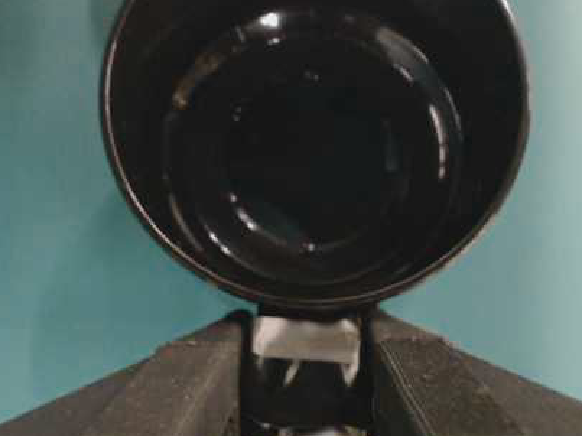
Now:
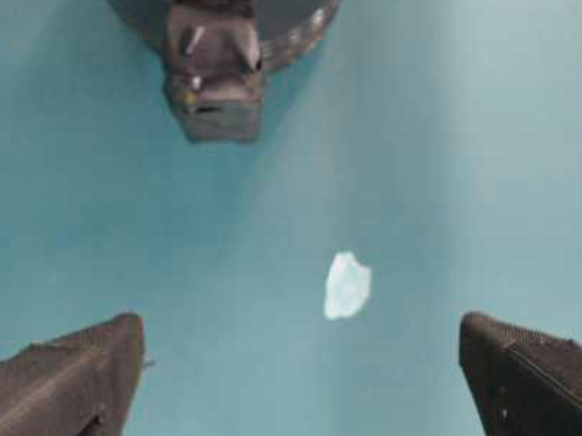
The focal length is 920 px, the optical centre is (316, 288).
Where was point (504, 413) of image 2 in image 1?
on the gripper
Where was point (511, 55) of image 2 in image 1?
out of view
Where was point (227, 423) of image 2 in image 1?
out of view
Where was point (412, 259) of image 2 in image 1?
out of view
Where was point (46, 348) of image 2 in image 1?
on the gripper
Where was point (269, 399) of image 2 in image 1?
out of view
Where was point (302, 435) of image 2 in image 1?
out of view
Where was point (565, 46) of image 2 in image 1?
out of view
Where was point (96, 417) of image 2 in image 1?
on the gripper
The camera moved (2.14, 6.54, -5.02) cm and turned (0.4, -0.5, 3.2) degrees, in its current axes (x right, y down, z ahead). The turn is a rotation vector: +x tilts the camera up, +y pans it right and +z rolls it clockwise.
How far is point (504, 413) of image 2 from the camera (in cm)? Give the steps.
Match in image 1: it moves with the camera, so can't triangulate
Depth: about 14.5 cm
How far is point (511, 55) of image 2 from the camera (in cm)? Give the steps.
Match in image 1: out of view, so can't triangulate
Depth: about 25.6 cm
